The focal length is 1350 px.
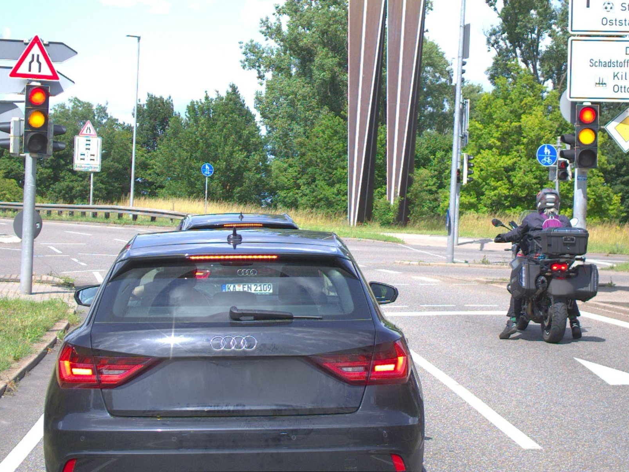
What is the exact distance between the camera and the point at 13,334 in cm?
1437

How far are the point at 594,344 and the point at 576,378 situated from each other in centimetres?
298

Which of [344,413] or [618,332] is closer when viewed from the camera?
[344,413]

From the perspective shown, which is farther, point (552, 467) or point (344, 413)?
point (552, 467)

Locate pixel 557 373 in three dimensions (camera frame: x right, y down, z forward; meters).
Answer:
(2.26, 1.27, 12.58)

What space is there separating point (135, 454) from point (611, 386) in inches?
274

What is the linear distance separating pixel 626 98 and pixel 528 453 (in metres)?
15.9

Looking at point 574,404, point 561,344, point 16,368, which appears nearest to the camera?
point 574,404

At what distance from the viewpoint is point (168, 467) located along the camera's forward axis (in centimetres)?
566

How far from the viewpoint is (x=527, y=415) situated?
10.0 m

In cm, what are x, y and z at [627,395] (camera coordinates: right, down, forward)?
(257, 130, 1112)

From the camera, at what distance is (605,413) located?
10.3 metres

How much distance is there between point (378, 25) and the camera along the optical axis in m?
64.8

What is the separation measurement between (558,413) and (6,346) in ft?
19.3

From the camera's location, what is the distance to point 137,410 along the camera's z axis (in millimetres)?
5713

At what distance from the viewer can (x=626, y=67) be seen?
23450 millimetres

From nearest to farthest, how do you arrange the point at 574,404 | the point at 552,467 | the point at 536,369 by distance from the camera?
the point at 552,467 → the point at 574,404 → the point at 536,369

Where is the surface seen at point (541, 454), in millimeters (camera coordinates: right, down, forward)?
(1419, 1357, 8465)

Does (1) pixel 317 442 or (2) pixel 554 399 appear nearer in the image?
(1) pixel 317 442

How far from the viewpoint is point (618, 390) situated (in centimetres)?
1151

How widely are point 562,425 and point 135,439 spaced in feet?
15.1

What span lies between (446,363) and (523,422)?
11.2 ft

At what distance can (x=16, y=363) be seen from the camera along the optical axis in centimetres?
1208
